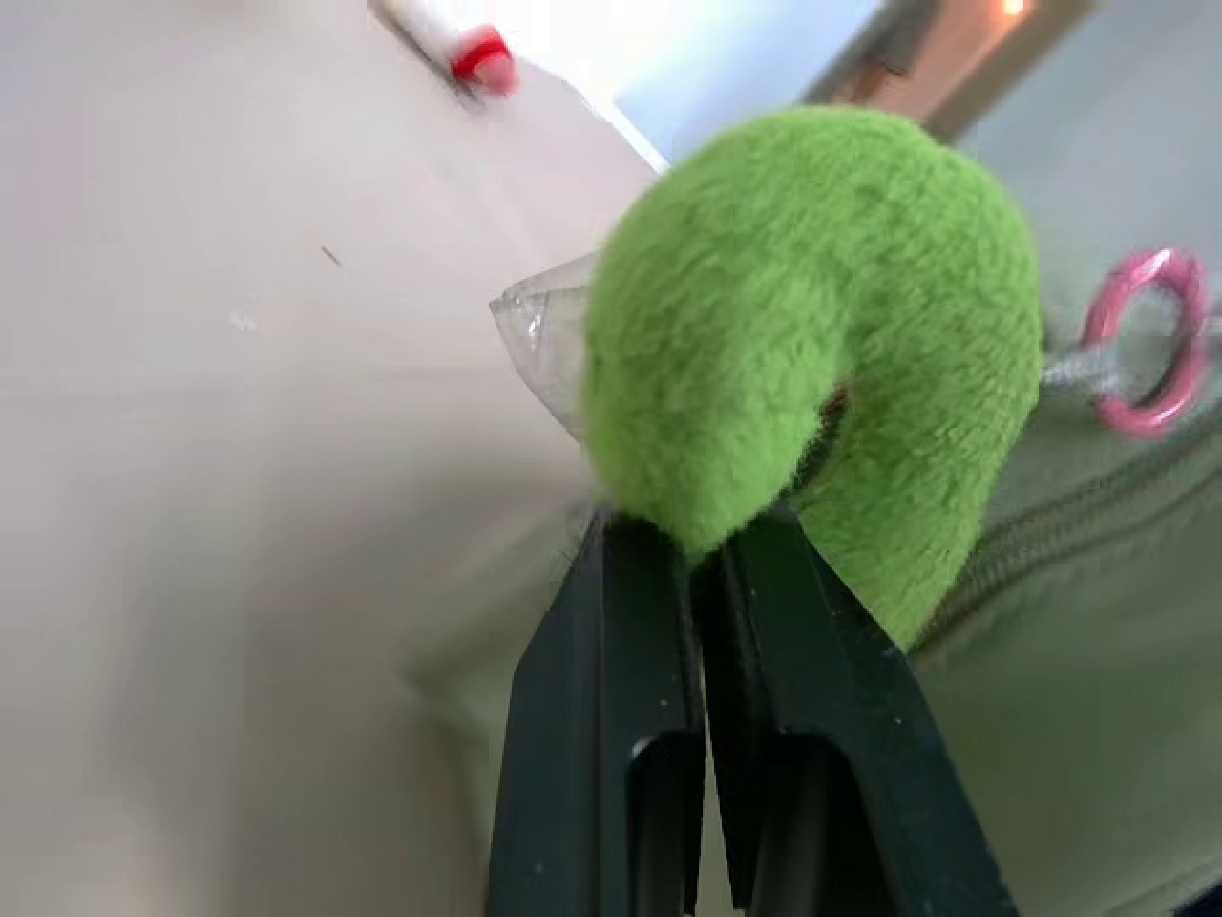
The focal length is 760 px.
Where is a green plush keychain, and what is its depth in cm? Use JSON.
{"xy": [825, 253], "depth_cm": 7.1}
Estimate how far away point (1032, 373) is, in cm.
8.3
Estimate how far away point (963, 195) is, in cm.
7.7
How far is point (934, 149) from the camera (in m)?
0.077
